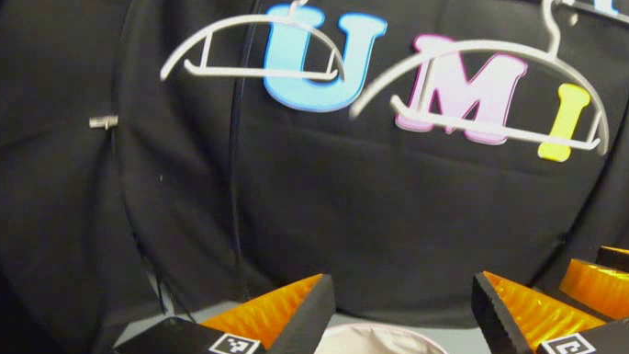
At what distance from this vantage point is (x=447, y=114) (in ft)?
2.310

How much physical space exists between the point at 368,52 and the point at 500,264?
913mm

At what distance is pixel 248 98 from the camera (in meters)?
0.767

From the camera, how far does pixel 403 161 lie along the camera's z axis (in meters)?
0.771

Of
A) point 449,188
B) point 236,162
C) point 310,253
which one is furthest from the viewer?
point 310,253

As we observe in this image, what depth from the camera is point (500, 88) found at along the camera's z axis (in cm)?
64.4

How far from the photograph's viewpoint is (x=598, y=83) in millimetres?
503

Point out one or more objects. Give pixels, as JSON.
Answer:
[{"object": "round white laundry hamper", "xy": [380, 343]}]

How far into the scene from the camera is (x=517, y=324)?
86 mm

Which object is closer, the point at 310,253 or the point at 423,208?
the point at 423,208

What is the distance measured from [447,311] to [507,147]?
0.767m

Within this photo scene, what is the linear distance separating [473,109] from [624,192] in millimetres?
596

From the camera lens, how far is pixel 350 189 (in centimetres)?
83.4

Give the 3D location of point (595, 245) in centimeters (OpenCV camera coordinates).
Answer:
(80.7, 28.4, 56.0)

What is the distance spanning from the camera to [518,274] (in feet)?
2.793

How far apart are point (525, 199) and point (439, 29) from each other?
0.650 m

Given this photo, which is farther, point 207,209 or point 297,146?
point 207,209

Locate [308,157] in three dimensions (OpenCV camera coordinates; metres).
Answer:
(-0.016, -0.059, 0.812)
